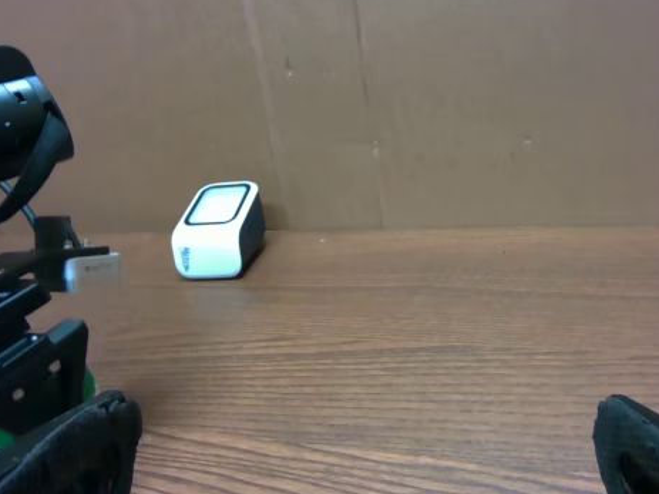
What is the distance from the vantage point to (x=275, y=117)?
639 millimetres

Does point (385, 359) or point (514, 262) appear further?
point (514, 262)

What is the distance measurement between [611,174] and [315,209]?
15.43 inches

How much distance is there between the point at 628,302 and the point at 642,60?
268 mm

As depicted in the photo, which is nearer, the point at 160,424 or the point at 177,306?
the point at 160,424

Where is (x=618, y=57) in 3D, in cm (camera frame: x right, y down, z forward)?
(31.5, -20.7, 47.1)

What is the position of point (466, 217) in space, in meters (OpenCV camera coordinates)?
(0.184, -0.040, 0.606)

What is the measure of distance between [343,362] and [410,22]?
1.288ft

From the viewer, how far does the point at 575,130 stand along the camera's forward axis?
51.5 centimetres

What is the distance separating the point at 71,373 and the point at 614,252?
51.5 cm

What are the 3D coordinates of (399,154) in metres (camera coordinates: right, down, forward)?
(0.092, -0.121, 0.600)

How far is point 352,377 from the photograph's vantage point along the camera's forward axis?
380 millimetres

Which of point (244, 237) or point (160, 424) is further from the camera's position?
point (244, 237)

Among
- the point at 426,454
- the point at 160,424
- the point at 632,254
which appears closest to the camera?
the point at 426,454

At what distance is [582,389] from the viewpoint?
1.055ft

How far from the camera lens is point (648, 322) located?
0.37 metres

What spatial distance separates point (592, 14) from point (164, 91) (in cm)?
56.1

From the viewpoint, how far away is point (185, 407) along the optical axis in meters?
0.39

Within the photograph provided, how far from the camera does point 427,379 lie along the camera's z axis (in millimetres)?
362

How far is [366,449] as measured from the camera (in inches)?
12.33

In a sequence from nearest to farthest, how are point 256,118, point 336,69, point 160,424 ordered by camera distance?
point 160,424 → point 336,69 → point 256,118

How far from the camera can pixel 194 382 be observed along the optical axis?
1.354ft

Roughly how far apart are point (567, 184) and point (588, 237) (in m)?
0.07
